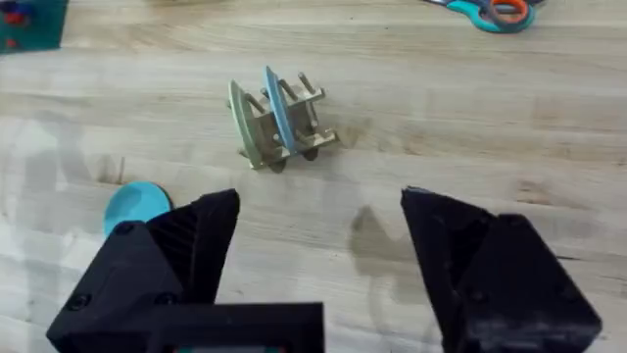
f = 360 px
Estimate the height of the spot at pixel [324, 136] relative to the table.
1.9 cm

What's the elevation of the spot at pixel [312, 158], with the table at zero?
0.0 cm

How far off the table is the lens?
47.1 cm

